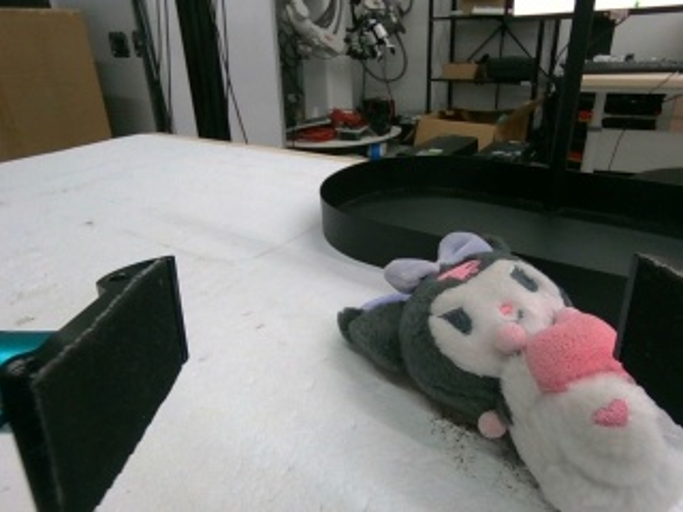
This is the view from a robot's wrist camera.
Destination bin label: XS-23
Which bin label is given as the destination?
XS-23

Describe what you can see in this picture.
A dark grey and white plush toy with pink details and a light purple bow lies on a white surface between two black gripper jaws. A black tray with a raised rim is behind it. In the background there are shelves, cardboard boxes, cables and some equipment.

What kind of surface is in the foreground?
A white, slightly marked tabletop.

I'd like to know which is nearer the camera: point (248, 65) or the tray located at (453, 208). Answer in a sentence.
That would be the tray located at (453, 208).

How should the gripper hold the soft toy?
Gently, around its body, without squeezing hard.

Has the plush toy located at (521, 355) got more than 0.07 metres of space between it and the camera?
Yep.

